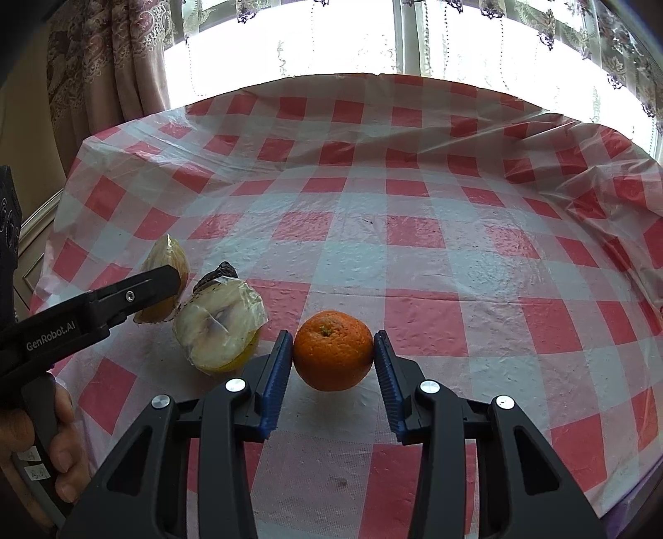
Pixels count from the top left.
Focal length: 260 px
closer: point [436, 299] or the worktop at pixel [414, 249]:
point [436, 299]
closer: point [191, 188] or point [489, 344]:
point [489, 344]
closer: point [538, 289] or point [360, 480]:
point [360, 480]
